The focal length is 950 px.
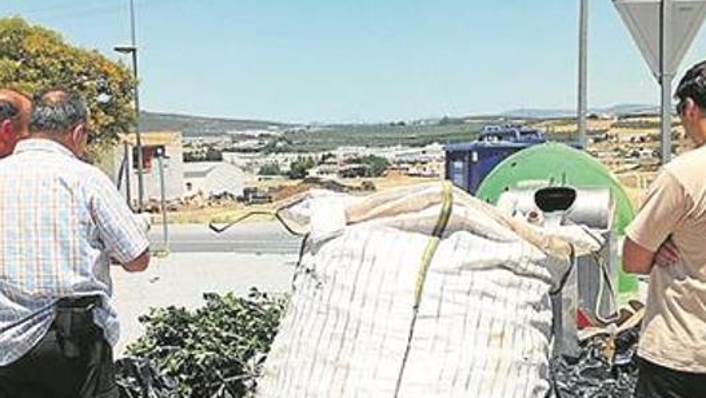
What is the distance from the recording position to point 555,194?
5.69 meters

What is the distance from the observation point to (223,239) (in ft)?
84.2

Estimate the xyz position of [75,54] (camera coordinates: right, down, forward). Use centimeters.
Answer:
(-931, -484, 3192)

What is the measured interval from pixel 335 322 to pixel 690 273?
150 cm

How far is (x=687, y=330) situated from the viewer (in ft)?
10.8

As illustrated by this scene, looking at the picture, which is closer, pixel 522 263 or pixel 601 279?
pixel 522 263

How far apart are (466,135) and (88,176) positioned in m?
17.3

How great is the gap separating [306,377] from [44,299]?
126 centimetres

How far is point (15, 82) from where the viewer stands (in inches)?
1149

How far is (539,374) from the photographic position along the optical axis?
4.23 metres

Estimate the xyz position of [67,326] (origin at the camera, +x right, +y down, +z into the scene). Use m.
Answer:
(-0.98, 0.44, 3.22)

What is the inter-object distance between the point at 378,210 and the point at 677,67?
3117mm

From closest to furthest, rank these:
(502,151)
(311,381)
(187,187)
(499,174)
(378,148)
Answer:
(311,381)
(499,174)
(502,151)
(378,148)
(187,187)

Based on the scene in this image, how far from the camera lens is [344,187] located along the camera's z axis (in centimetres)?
522

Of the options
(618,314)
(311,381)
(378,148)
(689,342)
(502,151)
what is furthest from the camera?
(378,148)

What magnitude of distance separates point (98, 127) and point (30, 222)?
30964mm

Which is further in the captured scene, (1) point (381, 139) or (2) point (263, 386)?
(1) point (381, 139)

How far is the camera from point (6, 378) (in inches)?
129

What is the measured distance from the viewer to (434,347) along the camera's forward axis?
3.94 m

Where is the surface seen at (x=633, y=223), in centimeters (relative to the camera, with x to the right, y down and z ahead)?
(100, 9, 336)

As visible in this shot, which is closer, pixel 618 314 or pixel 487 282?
pixel 487 282

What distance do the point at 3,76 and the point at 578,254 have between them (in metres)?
27.4

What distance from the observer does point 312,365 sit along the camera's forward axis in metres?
4.04
